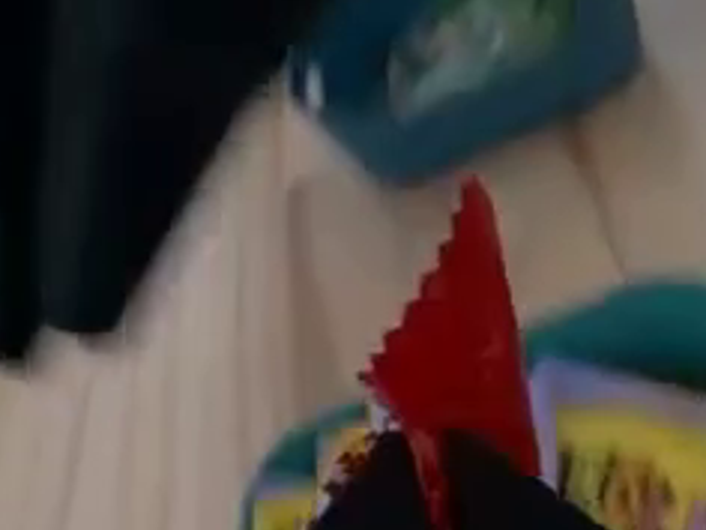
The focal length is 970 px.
Give me the depth of the surface at x=638, y=214.
Roughly 36.9 centimeters.
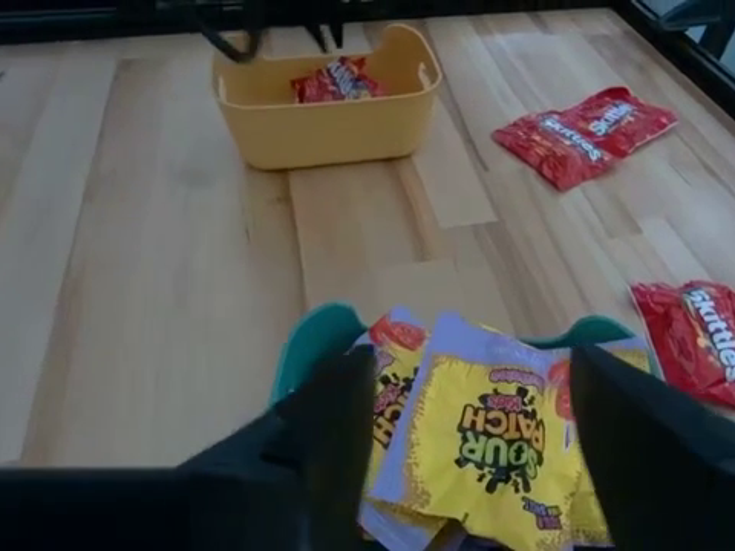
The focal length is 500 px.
Give me the depth of the surface at x=262, y=394.
Roughly 25.9 centimeters.
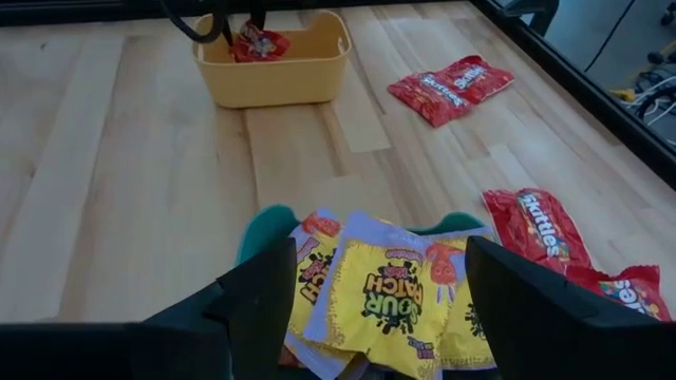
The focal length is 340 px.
Give me the depth of the surface at x=221, y=202.
Roughly 28.7 centimeters.
